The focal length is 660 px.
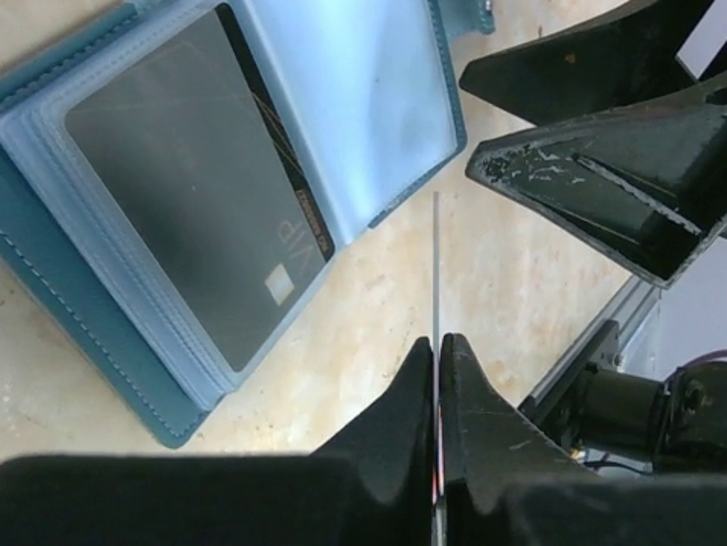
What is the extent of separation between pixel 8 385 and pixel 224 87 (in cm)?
8.5

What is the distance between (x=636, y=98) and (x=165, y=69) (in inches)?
7.80

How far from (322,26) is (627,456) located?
40.0cm

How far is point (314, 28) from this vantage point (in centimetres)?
19.4

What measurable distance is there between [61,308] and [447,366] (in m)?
0.089

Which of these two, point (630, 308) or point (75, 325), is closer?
point (75, 325)

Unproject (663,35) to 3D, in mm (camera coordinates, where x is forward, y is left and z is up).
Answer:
(251, -121, 96)

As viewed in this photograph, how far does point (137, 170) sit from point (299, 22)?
0.067 meters

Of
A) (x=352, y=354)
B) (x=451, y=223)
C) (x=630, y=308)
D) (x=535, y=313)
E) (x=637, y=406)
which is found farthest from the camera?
(x=630, y=308)

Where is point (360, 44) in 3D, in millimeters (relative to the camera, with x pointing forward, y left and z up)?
(207, 1, 71)

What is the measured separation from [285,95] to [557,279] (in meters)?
0.307

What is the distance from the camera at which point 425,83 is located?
227mm

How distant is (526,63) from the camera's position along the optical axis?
0.264 metres

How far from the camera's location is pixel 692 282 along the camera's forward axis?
2.388 ft

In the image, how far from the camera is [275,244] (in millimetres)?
196

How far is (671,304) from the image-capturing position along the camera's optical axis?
2.468 feet

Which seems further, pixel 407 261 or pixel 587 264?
pixel 587 264

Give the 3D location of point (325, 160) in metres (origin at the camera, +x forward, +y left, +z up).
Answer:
(0.211, 0.011, 0.036)

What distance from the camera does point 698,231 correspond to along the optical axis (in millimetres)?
204

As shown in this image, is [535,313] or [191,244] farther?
[535,313]

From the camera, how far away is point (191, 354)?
0.588 feet

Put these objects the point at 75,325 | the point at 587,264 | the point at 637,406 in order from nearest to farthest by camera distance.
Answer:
1. the point at 75,325
2. the point at 637,406
3. the point at 587,264

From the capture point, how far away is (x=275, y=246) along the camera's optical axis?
0.196 meters
